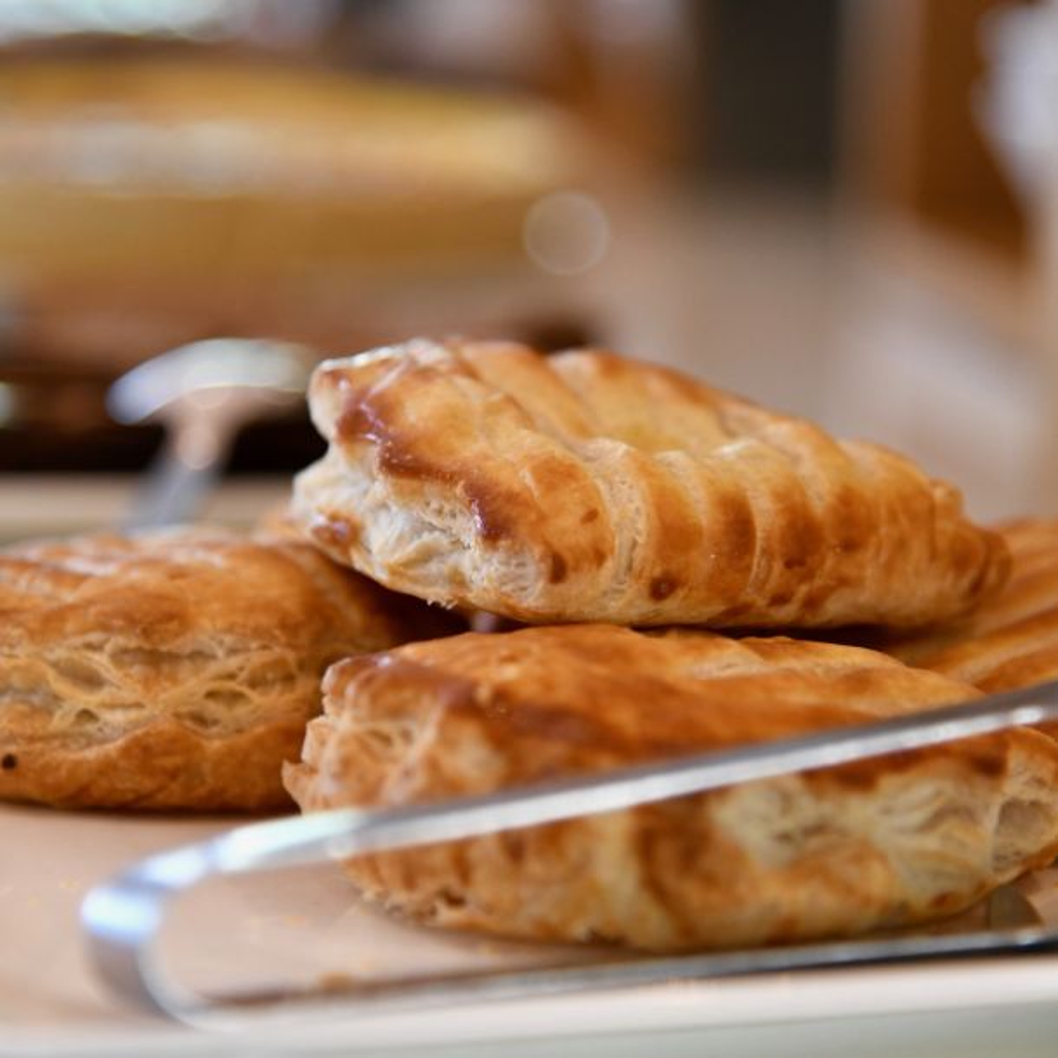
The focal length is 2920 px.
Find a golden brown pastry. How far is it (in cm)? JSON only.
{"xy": [621, 496], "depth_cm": 45.7}
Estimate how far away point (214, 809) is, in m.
0.497
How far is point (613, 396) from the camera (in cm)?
50.9
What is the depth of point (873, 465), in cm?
49.3
